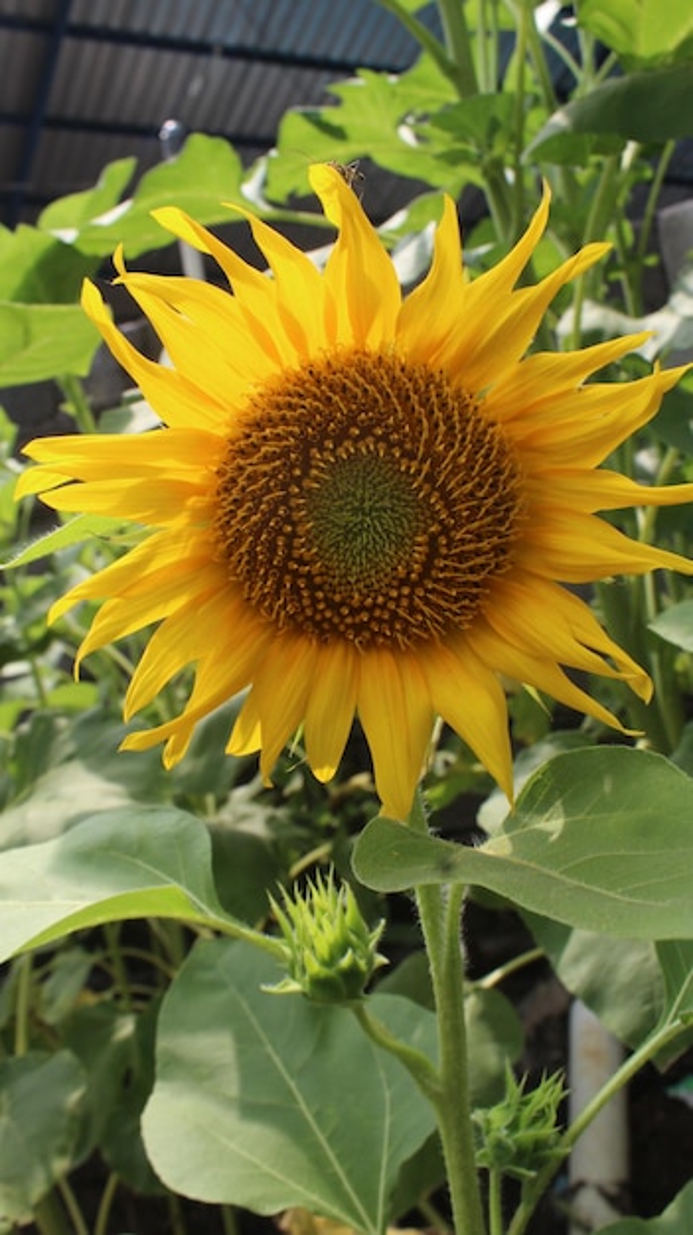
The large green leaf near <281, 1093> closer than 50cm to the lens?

no

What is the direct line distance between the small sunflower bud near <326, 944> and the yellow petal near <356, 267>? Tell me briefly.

Roughly 18.3cm in a straight line.

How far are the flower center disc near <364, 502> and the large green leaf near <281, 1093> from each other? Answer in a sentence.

I'd say 21.1cm.

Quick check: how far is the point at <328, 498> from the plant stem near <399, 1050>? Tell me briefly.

About 15.6cm apart.

